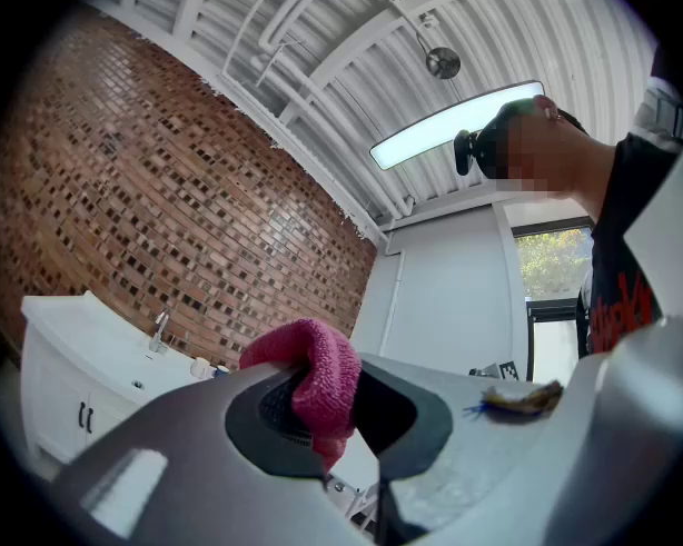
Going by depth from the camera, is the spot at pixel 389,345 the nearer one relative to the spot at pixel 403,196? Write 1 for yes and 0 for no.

1

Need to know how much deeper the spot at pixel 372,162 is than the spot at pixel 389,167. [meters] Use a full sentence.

Behind the spot at pixel 389,167, at a greater camera distance, sits the spot at pixel 372,162, by 0.38 meters.

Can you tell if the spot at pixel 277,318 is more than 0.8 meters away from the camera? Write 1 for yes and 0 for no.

1

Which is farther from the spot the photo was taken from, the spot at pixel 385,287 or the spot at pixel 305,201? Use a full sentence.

Given the spot at pixel 385,287 and the spot at pixel 305,201, the farther one from the lens is the spot at pixel 385,287.

